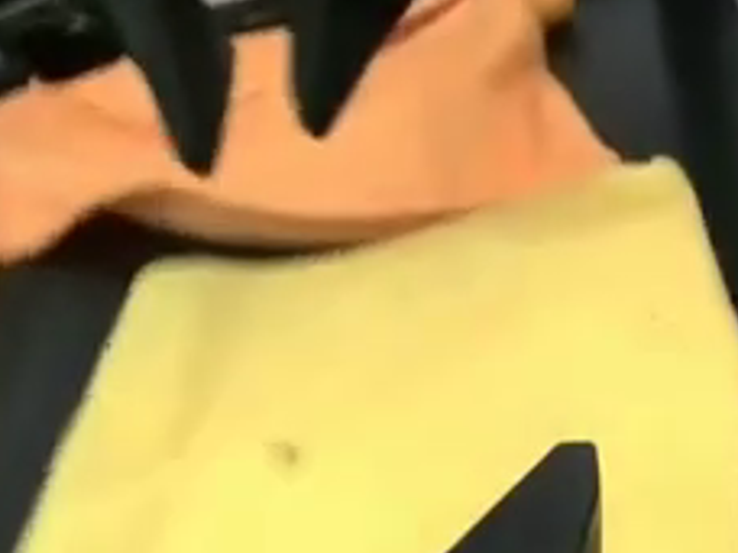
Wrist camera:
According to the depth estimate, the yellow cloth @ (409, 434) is 0.308 meters from the camera.
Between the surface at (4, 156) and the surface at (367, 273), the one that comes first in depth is the surface at (367, 273).
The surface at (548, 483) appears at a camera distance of 0.092 meters.
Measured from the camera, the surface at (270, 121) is 0.506 meters away.
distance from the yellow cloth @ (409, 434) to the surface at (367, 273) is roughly 0.091 meters
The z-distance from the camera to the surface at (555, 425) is 0.293 meters.
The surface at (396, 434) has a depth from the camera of 0.310 meters.
